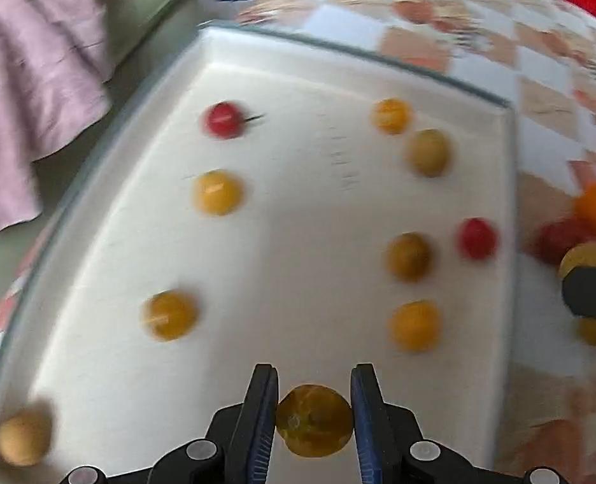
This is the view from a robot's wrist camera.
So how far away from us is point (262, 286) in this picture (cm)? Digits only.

18

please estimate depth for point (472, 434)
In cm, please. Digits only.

14

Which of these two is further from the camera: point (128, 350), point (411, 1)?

point (411, 1)

